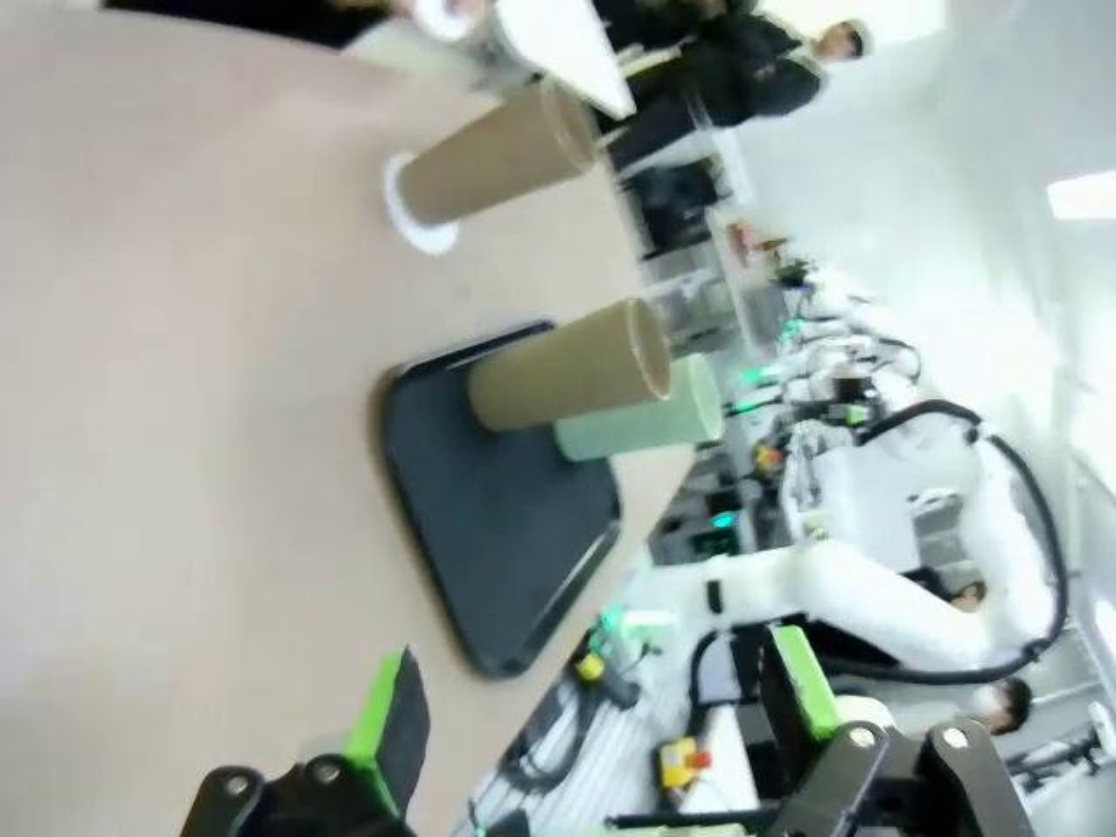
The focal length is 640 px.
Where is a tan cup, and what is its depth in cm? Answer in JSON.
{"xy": [605, 361], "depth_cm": 46.9}
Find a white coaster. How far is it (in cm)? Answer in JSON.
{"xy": [436, 239], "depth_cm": 54.4}
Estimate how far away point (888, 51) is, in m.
3.242
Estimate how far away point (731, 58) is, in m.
2.217
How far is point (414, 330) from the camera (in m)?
0.493
